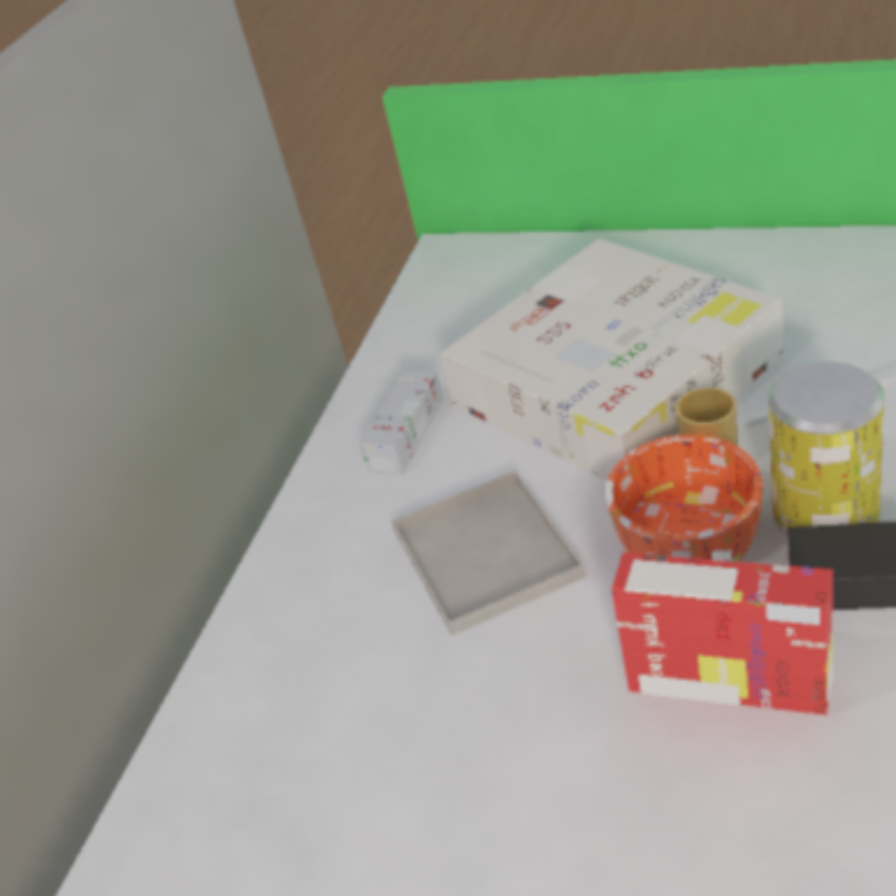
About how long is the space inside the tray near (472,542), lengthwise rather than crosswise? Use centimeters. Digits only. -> 11.8
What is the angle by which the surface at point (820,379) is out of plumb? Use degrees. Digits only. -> 90
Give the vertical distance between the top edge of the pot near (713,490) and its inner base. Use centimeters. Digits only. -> 4.0
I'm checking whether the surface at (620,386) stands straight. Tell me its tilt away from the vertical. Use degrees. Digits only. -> 90
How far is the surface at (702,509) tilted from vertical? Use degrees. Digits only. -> 90
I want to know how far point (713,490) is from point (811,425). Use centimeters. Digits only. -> 13.6
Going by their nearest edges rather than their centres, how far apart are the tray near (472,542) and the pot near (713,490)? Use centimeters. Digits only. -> 3.2
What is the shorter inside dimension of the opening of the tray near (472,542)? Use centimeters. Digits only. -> 10.0
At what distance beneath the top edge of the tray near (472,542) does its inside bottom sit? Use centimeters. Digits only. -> 1.0
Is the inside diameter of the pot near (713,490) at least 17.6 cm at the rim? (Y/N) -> N.
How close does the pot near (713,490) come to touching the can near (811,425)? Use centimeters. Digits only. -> 0.7
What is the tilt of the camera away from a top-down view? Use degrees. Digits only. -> 52
